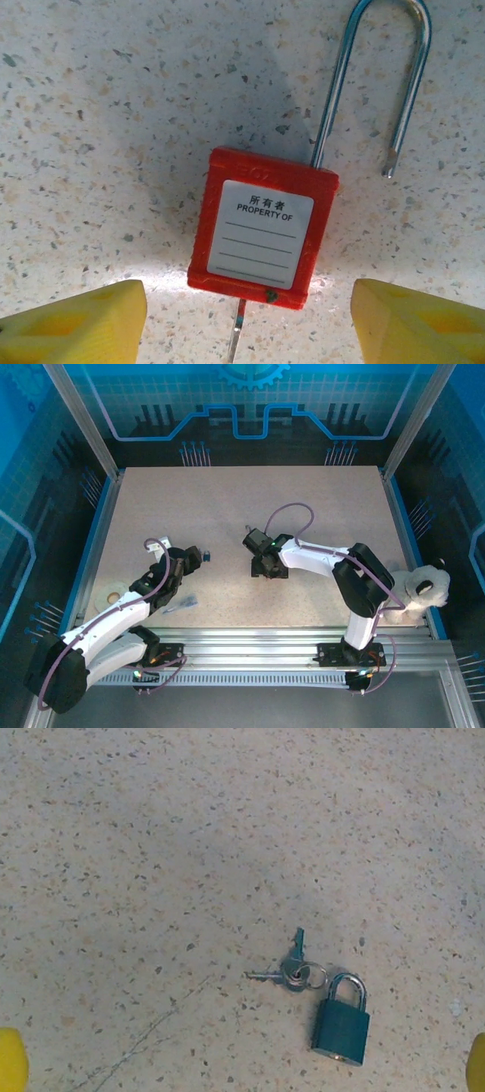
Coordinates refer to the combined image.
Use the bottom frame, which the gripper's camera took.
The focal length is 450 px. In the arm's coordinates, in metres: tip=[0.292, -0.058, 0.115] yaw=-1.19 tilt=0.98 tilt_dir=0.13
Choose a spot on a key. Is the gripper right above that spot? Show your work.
Key: at (293, 958)
Going straight down, the gripper lands at: (158, 1083)
Offset right in the picture: about 0.061 m
Offset up in the picture: about 0.058 m
Picture right, in the arm's axes = (cos(yaw), sin(yaw)) = (cos(-1.19), sin(-1.19)) = (0.372, -0.928)
Picture up, in the arm's axes = (-sin(yaw), cos(yaw)) = (0.928, 0.372)
Move = offset right * picture right + offset up * picture up = 0.061 * (0.372, -0.928) + 0.058 * (0.928, 0.372) = (0.077, -0.035) m
Target = tip + move = (0.292, -0.058) + (0.077, -0.035) = (0.369, -0.093) m
Length of the move = sqrt(0.077^2 + (-0.035)^2) = 0.085 m
Lined up (within 0.02 m)? 0.085 >= 0.02, so no
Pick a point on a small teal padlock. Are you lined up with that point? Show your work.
Small teal padlock: at (340, 1021)
Going straight down, the gripper lands at: (158, 1083)
Offset right in the picture: about 0.081 m
Offset up in the picture: about 0.028 m
Picture right, in the arm's axes = (cos(yaw), sin(yaw)) = (cos(-1.19), sin(-1.19)) = (0.372, -0.928)
Picture up, in the arm's axes = (-sin(yaw), cos(yaw)) = (0.928, 0.372)
Move = offset right * picture right + offset up * picture up = 0.081 * (0.372, -0.928) + 0.028 * (0.928, 0.372) = (0.056, -0.065) m
Target = tip + move = (0.292, -0.058) + (0.056, -0.065) = (0.348, -0.123) m
Length of the move = sqrt(0.056^2 + (-0.065)^2) = 0.086 m
Lined up (within 0.02 m)? 0.086 >= 0.02, so no
